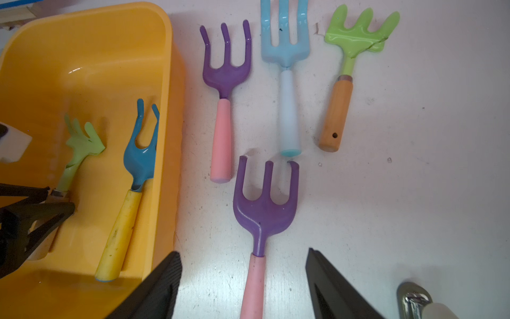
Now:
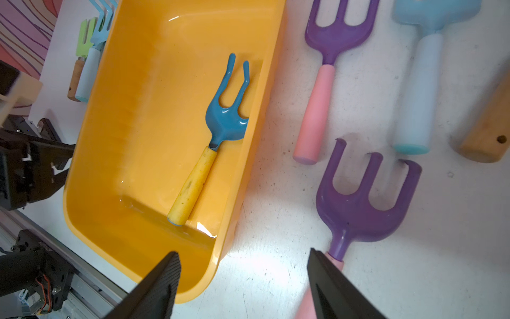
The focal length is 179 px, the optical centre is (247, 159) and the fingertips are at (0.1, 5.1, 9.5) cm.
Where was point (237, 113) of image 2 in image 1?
[155, 152]
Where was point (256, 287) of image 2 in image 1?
[203, 311]
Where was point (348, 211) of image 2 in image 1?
[257, 213]
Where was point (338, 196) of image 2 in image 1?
[249, 203]
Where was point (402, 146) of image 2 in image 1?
[285, 152]
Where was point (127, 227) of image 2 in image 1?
[49, 306]
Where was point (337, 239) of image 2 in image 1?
[257, 239]
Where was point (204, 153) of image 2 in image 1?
[127, 196]
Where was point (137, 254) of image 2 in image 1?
out of view
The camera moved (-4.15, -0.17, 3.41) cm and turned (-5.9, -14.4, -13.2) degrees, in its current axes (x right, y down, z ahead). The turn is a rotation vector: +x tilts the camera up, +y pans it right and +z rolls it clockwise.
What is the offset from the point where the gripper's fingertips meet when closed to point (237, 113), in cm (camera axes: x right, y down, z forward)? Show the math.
In image 1: (155, 152)
Lens distortion: small
Corrected for the turn = (155, 152) rotated by (5.9, 14.4, 13.2) degrees = (211, 120)
Disparity in x = 211 - 237 = -26 px
Pixels from centre = 211 - 247 = -36 px
Depth = (focal length × move right - pixels from centre × move ahead) / disparity = (179 × (-4.15) - (-36) × 3.41) / (-26) = (-742.85 - (-122.76)) / (-26) = -620.09 / (-26) = 23.8 cm
Right of the camera ≈ -1.3 cm
Down from the camera ≈ -5.6 cm
Offset = (right, down, depth) - fingertips = (-1.3, -5.6, 23.8) - (0.1, 5.1, 9.5) = (-1.4, -10.7, 14.3) cm
Between the fingers? no
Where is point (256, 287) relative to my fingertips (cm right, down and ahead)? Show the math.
In image 1: (203, 311)
Lens distortion: small
Corrected for the turn = (203, 311) rotated by (5.9, 14.4, 13.2) degrees = (223, 268)
Disparity in x = 223 - 256 = -33 px
Pixels from centre = 223 - 247 = -24 px
Depth = (focal length × move right - pixels from centre × move ahead) / disparity = (179 × (-4.15) - (-24) × 3.41) / (-33) = (-742.85 - (-81.84)) / (-33) = -661.01 / (-33) = 20.0 cm
Right of the camera ≈ 1.1 cm
Down from the camera ≈ 13.4 cm
Offset = (right, down, depth) - fingertips = (1.1, 13.4, 20.0) - (0.1, 5.1, 9.5) = (1.0, 8.3, 10.5) cm
Between the fingers? no
